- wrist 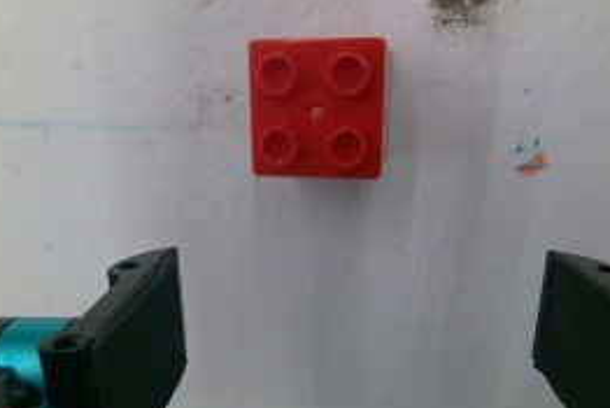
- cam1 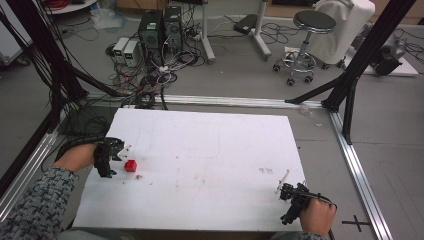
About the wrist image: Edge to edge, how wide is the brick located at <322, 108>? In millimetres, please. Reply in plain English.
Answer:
Best guess: 31 millimetres.
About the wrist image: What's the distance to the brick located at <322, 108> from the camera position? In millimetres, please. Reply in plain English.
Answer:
Roughly 118 millimetres.
